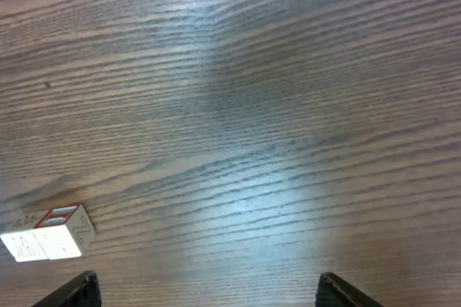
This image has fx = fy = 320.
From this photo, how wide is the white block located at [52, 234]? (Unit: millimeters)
about 40 mm
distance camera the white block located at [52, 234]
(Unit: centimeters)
about 23.7 cm
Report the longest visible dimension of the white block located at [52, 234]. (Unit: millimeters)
about 67 mm
